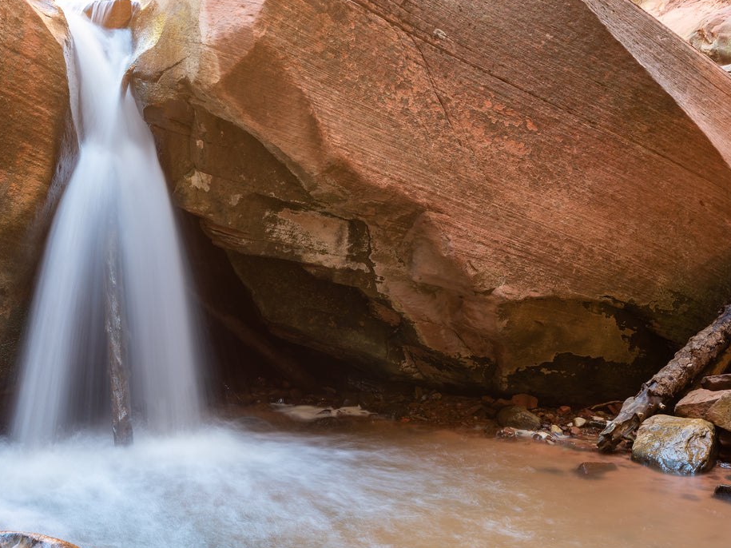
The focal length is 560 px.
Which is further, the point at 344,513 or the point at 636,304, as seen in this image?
the point at 636,304

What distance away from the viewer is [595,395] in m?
5.38

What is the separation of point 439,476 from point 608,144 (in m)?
2.95

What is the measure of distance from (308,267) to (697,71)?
395cm

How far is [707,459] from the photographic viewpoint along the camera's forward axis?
358 centimetres

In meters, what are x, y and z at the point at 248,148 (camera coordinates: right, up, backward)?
(-0.88, 0.94, -4.24)

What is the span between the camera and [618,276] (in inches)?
190

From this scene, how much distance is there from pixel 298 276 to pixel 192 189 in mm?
1406

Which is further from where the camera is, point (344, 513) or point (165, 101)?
point (165, 101)

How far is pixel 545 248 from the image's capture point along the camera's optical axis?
4561mm

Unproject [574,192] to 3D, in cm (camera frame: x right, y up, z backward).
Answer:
(169, 66, -455)

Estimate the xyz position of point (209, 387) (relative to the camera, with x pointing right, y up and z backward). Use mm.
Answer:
(-1524, -1114, -5504)

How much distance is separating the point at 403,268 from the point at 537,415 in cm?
183

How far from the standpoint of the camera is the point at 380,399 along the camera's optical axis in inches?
230

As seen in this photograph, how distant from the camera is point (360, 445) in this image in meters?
4.35

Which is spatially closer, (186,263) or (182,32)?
(182,32)

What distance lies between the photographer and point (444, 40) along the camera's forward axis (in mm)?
4182

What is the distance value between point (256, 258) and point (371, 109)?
6.40 feet

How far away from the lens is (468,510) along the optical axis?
2.95 meters

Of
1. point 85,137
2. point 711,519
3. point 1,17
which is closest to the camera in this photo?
point 711,519

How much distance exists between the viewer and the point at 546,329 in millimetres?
4948

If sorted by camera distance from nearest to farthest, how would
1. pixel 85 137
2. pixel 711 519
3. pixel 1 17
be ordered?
pixel 711 519
pixel 1 17
pixel 85 137

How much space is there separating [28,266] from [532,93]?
3971 mm
